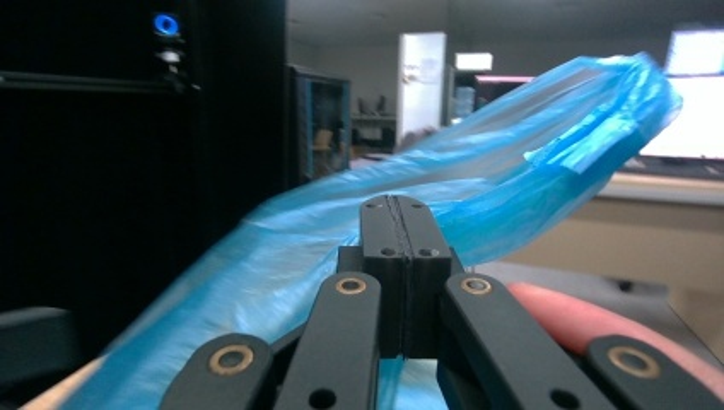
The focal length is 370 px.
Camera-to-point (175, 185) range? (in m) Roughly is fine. 1.4 meters.
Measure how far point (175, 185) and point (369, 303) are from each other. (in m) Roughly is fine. 1.5 meters.
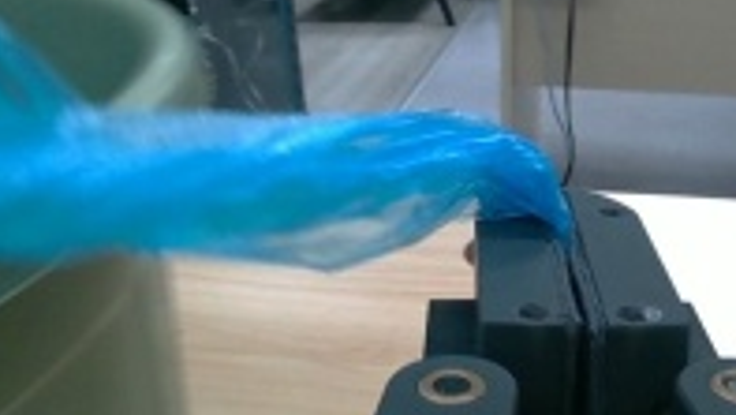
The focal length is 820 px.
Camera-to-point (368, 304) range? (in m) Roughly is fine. 0.4 meters.
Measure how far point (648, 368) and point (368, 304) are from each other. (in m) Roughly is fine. 0.4 meters.
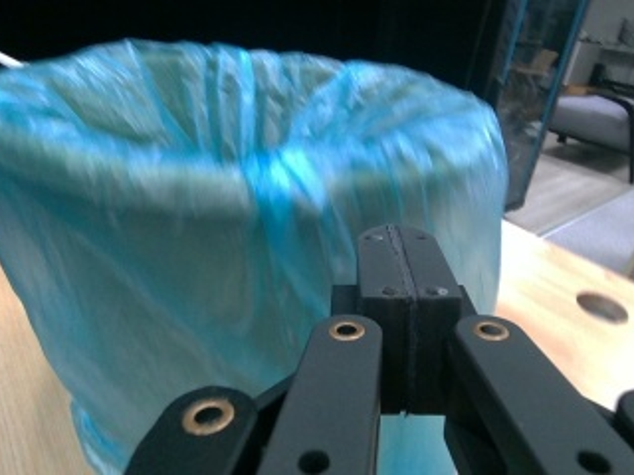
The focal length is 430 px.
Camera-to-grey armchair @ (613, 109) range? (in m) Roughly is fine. 2.8 meters.
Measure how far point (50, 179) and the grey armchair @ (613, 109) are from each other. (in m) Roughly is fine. 3.5 meters.
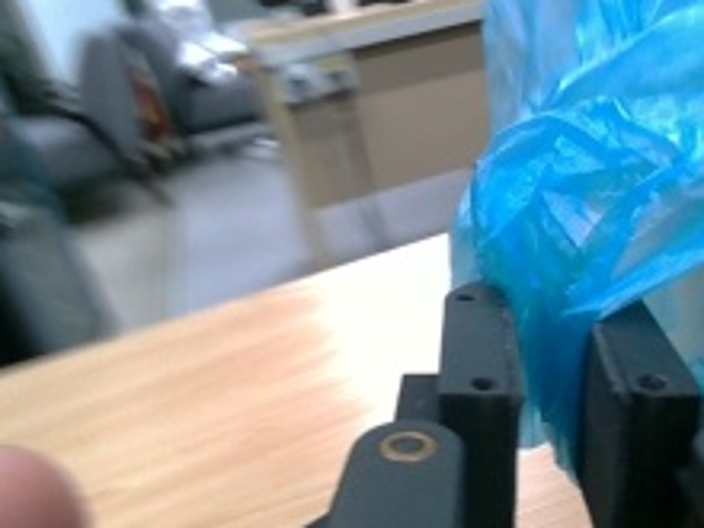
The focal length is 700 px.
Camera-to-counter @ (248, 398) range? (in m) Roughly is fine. 0.4 meters.
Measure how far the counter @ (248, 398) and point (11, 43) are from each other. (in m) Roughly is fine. 4.5 meters.
